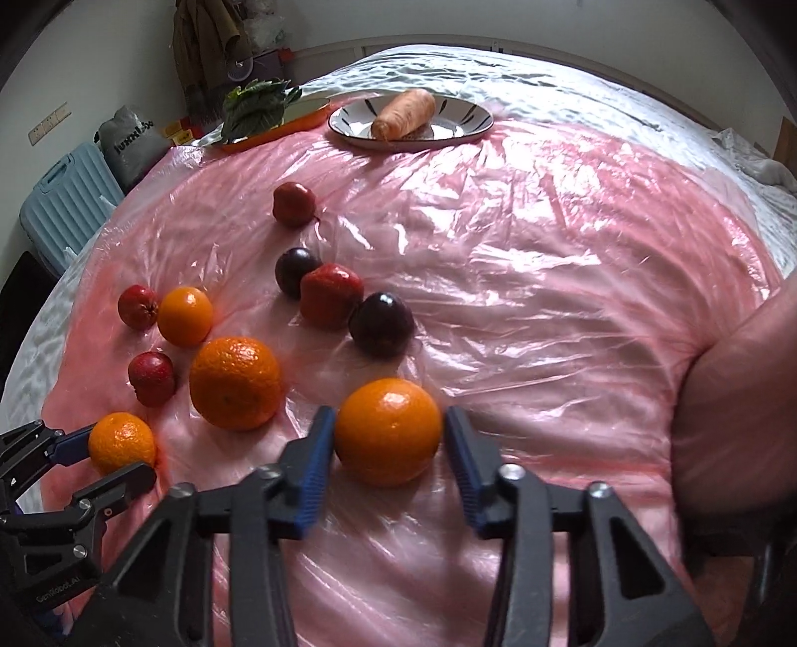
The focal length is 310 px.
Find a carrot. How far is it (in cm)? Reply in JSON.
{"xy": [411, 108], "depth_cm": 25.3}
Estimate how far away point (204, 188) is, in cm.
24.2
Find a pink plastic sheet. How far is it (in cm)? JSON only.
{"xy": [566, 268], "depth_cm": 15.0}
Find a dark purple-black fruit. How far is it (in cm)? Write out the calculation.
Location: (380, 324)
Endpoints: (360, 304), (405, 349)
Size in pixels = √((405 − 360)² + (349 − 304)²) = 64 px
Real size ≈ 2.9 cm
Depth = focal length × real size / size in pixels = 310 × 2.9 / 64 = 14.0 cm
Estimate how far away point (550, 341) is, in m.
0.13
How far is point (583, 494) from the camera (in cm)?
6.4
